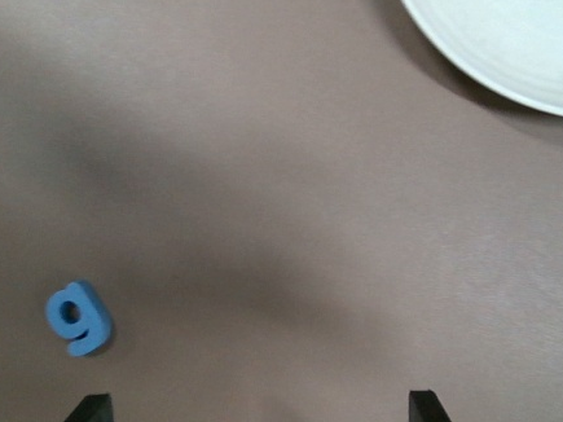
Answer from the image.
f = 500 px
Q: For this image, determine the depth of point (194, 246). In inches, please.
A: 9.6 inches
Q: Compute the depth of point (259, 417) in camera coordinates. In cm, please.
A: 23.9 centimeters
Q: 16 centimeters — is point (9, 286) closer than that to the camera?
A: No
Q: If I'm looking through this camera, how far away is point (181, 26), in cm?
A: 24.6 centimeters
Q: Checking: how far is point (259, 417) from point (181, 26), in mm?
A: 193 millimeters
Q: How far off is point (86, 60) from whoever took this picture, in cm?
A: 25.2 centimeters
